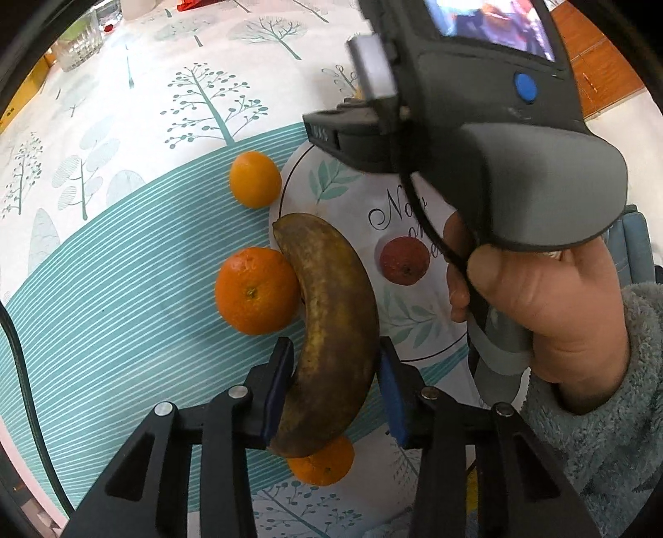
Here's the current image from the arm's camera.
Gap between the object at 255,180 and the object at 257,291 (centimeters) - 3.0 cm
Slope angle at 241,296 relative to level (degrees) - 22°
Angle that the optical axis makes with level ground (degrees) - 72°
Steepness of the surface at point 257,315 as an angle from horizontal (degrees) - 29°
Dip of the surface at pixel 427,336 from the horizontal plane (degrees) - 0°
